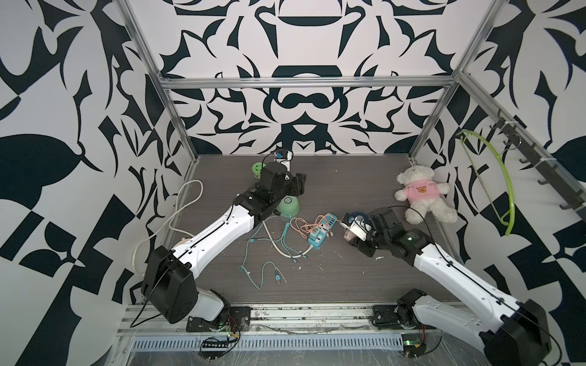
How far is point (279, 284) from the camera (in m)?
0.819
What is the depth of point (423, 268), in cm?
53.8
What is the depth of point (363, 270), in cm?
85.6
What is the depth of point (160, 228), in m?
0.940
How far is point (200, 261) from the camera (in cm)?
44.0
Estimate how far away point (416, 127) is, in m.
1.145
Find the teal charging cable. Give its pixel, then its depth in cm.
(276, 227), 94.7 cm
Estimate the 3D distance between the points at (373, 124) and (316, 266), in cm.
71.7
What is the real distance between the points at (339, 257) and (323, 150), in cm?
59.0
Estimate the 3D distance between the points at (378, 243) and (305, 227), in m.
0.323
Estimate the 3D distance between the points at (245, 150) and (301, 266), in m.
0.675
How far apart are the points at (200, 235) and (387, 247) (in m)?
0.488
